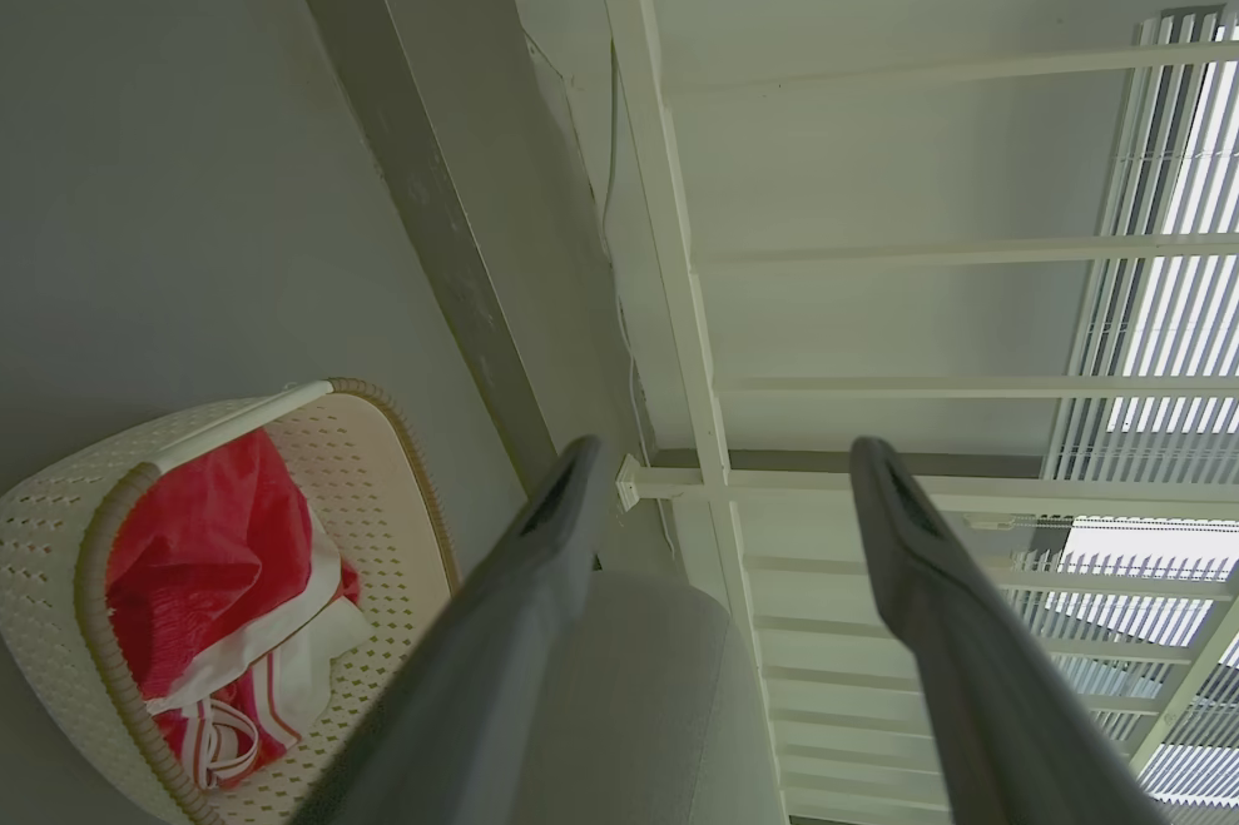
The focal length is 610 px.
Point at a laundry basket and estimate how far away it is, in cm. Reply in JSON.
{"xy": [332, 420], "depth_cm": 42.9}
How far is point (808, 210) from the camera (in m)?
0.94
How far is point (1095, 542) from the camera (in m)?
1.05
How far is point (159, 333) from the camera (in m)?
0.41
